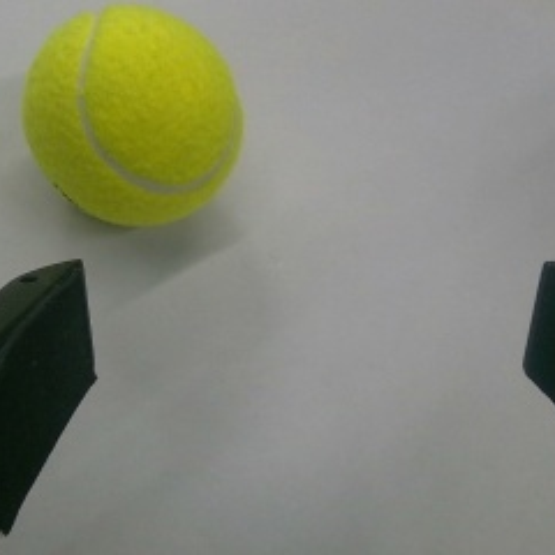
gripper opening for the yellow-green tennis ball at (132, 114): 6.1 cm
